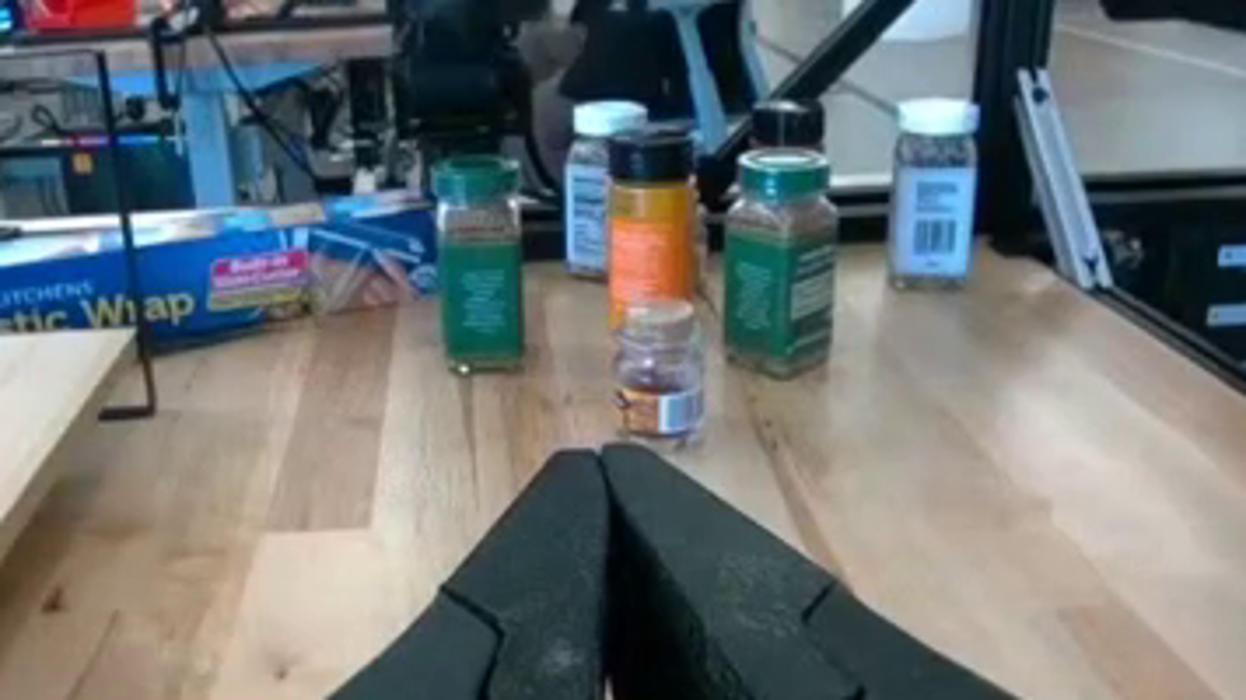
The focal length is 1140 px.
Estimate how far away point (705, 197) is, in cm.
76.0
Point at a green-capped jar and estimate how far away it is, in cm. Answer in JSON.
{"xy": [782, 222], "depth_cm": 55.6}
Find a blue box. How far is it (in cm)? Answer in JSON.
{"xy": [246, 267], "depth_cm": 66.5}
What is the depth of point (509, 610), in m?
0.070
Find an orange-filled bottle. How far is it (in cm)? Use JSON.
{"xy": [649, 152], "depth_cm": 59.4}
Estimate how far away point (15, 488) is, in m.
0.410
